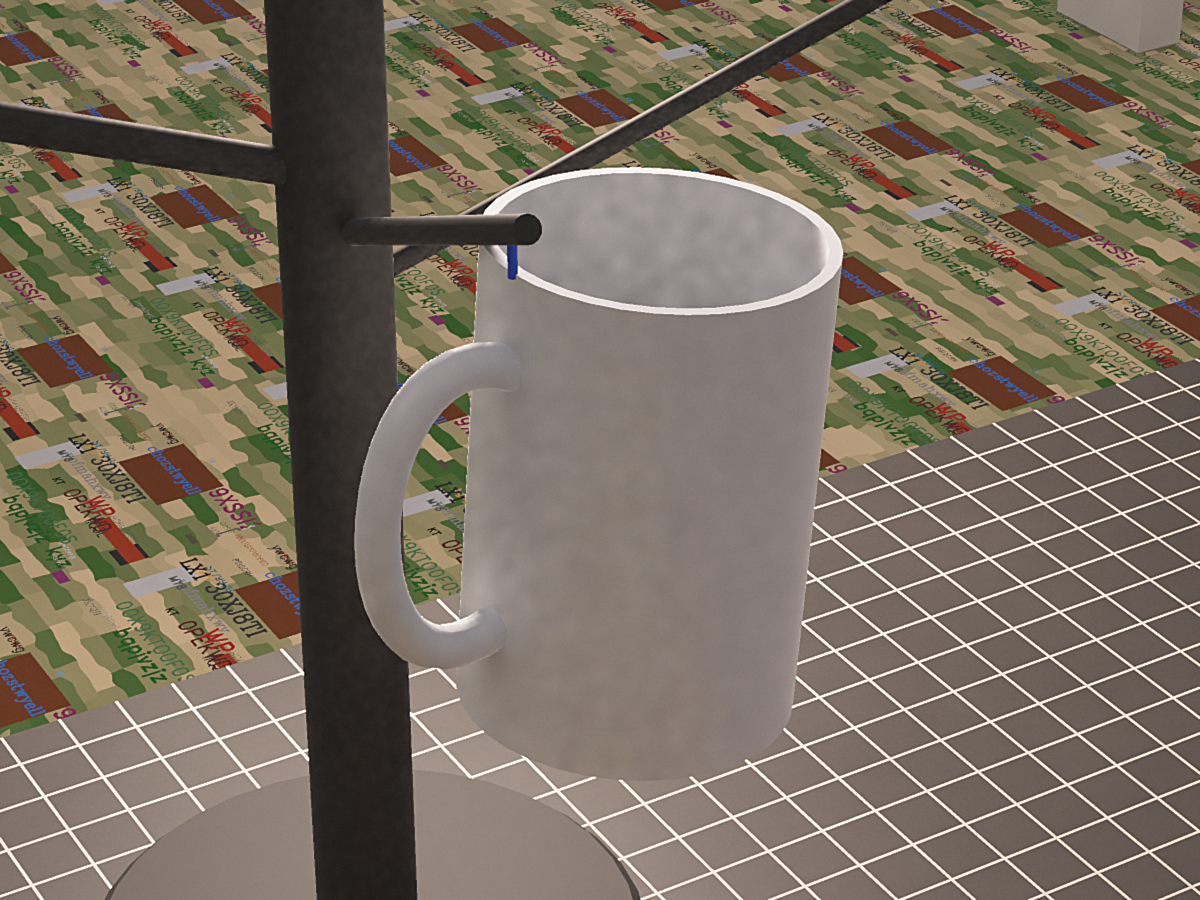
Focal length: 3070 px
Using depth, how far is the mug at pixel <625, 474> from pixel <275, 853>, in meters? Round it. Just the number.
=> 0.28
Which is the more distant of pixel <296, 696> and pixel <487, 486>?
=> pixel <296, 696>
Next: depth of pixel <410, 364> minus depth of the mug at pixel <625, 474>. Measure in meters. Round it. Just the number.
=> 1.96
Is pixel <372, 710> farther from the camera than pixel <815, 575>? True or false?
=> False
